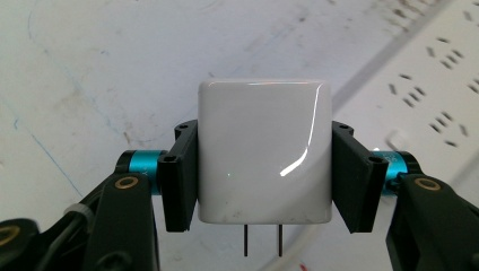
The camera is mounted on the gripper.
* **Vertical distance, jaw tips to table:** 3.3 in
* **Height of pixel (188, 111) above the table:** 0.0 in
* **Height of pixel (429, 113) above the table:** 1.1 in
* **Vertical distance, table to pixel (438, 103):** 1.1 in
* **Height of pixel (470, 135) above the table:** 1.1 in
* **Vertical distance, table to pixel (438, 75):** 1.1 in
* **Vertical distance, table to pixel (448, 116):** 1.1 in
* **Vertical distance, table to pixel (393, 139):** 1.2 in
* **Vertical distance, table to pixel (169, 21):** 0.0 in
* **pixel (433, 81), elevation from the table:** 1.1 in
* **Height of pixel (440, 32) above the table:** 1.1 in
